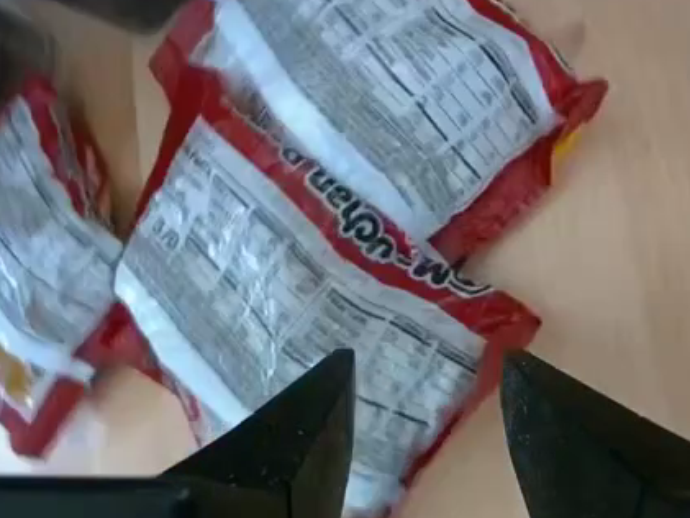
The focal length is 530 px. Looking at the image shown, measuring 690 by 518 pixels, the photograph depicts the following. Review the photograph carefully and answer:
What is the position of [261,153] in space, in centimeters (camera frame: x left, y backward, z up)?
(2.4, -15.5, 3.0)

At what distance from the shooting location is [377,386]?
14.0 cm

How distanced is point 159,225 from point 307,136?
0.055 m

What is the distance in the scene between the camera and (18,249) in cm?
21.3

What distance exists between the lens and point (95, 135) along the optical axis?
25.9cm

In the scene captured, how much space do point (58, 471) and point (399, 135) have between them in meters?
0.225

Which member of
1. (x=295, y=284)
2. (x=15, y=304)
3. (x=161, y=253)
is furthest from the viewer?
(x=15, y=304)

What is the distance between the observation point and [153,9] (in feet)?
0.779

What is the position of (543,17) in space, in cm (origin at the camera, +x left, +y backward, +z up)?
(-6.2, -16.3, 7.5)

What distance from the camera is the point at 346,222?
149mm

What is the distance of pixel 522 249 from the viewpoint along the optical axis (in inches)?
6.30

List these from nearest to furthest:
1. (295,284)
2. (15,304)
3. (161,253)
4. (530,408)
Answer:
1. (530,408)
2. (295,284)
3. (161,253)
4. (15,304)

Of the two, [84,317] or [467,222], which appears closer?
[467,222]

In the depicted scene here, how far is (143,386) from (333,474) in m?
0.175

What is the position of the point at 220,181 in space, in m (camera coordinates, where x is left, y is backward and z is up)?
(0.036, -0.157, 0.023)

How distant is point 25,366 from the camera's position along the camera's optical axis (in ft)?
0.713

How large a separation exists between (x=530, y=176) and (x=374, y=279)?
5.5cm

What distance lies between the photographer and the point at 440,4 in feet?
0.483

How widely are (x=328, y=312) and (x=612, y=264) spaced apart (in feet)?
0.270

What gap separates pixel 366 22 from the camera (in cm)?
15.1

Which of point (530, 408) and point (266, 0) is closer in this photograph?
point (530, 408)

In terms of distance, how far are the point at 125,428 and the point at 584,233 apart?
20.2 centimetres

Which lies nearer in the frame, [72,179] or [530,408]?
[530,408]
